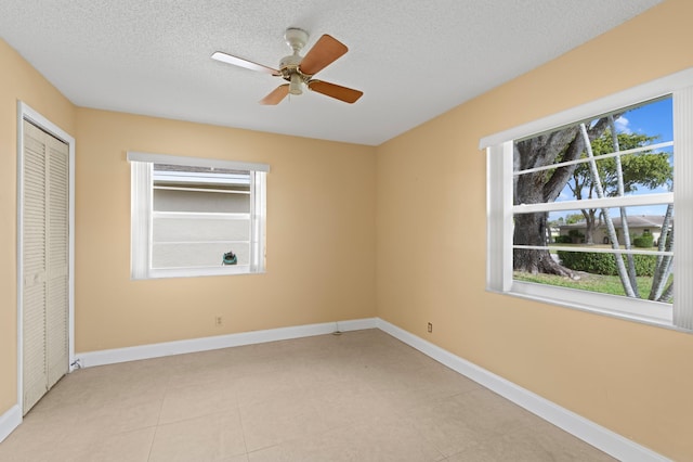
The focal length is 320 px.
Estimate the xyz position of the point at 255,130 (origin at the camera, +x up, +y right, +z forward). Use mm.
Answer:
(1188, -1085, 3795)

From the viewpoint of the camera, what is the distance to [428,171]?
3479 millimetres

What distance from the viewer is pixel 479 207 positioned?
2848mm

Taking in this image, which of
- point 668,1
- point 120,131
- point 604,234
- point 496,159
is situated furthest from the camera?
point 120,131

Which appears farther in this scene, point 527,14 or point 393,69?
point 393,69

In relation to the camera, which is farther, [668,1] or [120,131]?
[120,131]

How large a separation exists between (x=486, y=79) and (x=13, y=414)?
408cm

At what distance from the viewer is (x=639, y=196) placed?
190 cm

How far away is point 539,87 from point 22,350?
4092 mm

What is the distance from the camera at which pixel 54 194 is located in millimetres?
2730

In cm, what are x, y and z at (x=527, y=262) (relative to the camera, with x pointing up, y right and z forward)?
(-27, 152, 268)

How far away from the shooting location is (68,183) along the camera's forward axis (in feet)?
9.75

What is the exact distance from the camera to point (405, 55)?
219cm

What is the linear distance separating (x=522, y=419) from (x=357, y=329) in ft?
7.55

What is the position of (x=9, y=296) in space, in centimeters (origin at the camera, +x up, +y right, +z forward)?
(-43, -219, 208)

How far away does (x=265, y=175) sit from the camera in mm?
3869

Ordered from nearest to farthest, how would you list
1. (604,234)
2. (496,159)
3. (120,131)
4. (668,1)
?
(668,1) < (604,234) < (496,159) < (120,131)

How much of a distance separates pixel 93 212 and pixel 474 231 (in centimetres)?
366

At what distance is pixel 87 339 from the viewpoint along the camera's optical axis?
10.2 ft

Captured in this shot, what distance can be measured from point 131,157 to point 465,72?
319 cm

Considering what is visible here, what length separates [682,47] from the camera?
1.63 meters

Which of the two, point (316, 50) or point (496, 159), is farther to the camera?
point (496, 159)

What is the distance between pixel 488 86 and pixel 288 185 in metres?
2.40
